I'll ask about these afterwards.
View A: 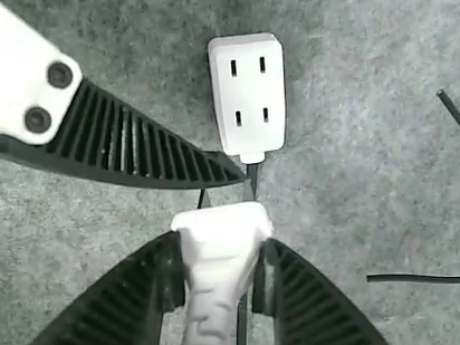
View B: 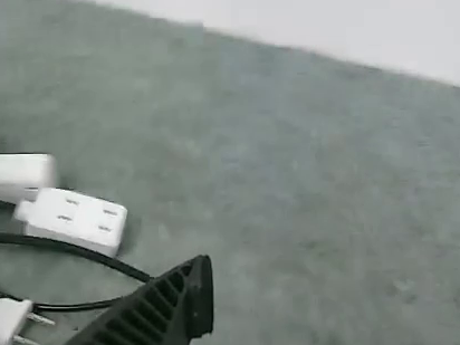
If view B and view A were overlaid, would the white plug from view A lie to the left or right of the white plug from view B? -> right
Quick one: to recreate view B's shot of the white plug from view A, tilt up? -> yes
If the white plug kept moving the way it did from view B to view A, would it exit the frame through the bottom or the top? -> the top
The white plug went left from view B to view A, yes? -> no
